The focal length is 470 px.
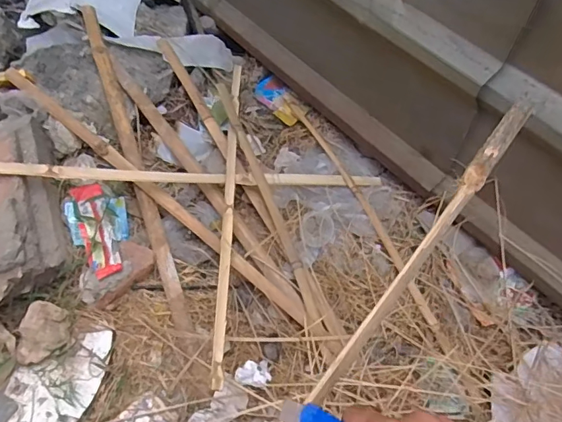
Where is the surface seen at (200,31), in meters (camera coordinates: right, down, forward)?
(-0.204, -0.453, 1.196)

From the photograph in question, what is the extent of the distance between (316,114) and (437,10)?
0.385 m

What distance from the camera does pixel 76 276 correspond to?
84.4 cm

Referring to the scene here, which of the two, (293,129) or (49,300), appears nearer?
(49,300)

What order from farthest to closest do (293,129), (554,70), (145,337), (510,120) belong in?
(293,129) > (145,337) > (554,70) > (510,120)

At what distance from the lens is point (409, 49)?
80.1 cm

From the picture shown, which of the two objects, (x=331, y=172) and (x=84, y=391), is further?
(x=331, y=172)

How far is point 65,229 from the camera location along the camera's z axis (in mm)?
873

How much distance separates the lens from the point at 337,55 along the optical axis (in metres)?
1.018

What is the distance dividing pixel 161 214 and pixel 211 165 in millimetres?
162

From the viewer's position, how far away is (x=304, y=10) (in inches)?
40.11

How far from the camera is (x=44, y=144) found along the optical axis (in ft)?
3.124

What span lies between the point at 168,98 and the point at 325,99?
36.3cm

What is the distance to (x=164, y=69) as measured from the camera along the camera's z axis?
3.606ft

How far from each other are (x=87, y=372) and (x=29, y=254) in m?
0.211

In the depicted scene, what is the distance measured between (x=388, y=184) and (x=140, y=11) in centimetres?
75.4

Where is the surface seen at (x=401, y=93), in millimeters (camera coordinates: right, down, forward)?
(236, -229, 929)

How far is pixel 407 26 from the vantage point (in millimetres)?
795

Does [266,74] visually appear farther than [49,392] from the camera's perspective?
Yes

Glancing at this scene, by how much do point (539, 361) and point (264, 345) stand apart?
1.529ft

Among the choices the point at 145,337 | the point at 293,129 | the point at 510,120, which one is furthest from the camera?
the point at 293,129

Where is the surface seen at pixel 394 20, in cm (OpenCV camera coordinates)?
(19.3, -32.3, 80.5)

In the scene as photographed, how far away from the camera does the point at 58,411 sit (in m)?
0.729
